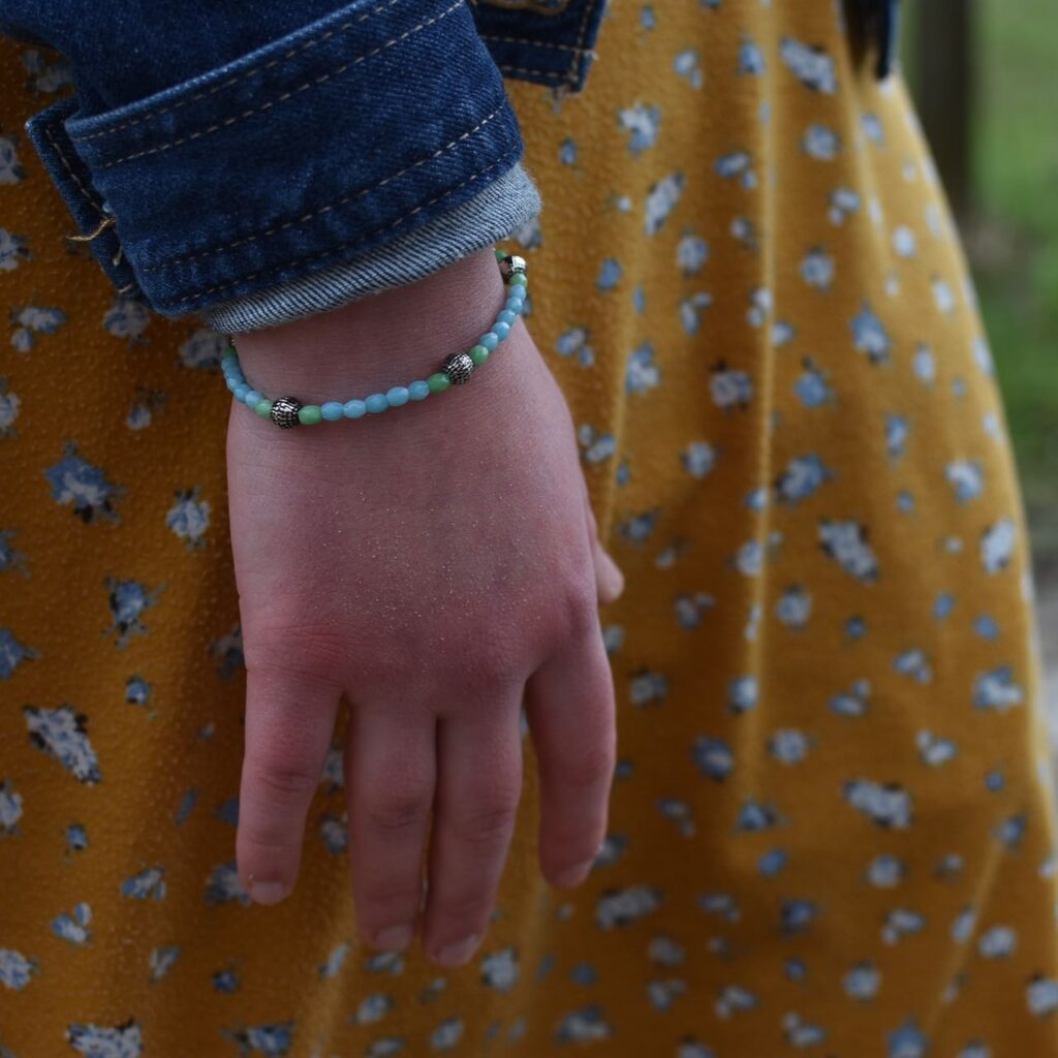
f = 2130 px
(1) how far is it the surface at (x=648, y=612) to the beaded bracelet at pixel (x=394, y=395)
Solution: 0.180 metres
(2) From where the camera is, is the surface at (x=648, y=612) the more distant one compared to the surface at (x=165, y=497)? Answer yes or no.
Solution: yes
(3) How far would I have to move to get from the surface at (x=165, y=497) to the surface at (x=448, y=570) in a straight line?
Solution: 0.084 metres
